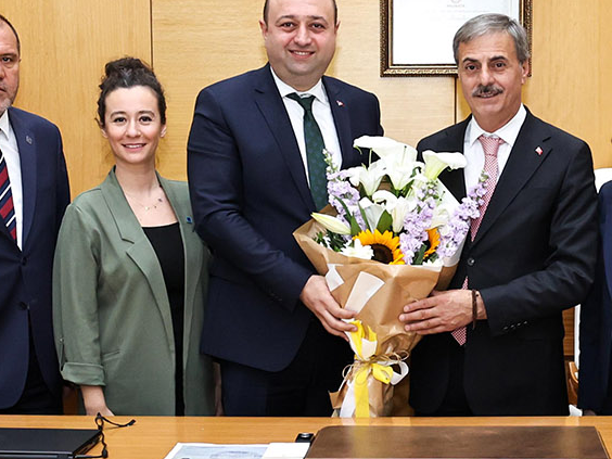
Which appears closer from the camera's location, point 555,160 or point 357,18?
point 555,160

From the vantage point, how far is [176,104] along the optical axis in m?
4.16

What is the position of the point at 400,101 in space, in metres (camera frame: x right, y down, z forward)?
(0.38, -0.51, 4.05)

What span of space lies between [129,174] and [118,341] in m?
0.44

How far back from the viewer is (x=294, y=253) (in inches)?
106

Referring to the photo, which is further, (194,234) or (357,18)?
(357,18)

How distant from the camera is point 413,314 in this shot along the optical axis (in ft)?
6.95

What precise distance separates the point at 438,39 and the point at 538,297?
1.80 metres

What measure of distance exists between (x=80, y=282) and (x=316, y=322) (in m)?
0.60

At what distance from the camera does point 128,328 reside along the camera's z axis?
8.94 ft

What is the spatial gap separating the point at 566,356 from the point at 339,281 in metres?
1.59

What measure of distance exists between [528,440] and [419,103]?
7.84 feet

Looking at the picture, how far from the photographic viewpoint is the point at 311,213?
8.96 ft

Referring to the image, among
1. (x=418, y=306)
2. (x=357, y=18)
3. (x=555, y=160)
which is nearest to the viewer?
(x=418, y=306)

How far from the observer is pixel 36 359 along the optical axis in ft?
9.21

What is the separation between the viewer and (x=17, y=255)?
2774mm

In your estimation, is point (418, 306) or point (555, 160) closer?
point (418, 306)

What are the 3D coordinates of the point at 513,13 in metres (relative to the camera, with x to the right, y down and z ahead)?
(0.81, -0.84, 3.94)

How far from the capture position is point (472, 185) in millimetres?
2525

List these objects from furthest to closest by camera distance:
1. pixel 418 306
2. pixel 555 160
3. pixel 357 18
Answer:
pixel 357 18 > pixel 555 160 > pixel 418 306

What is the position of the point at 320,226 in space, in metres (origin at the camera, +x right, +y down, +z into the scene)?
(0.03, -0.01, 2.17)

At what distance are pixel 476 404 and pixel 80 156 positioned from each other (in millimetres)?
2244

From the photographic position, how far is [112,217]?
2728 mm
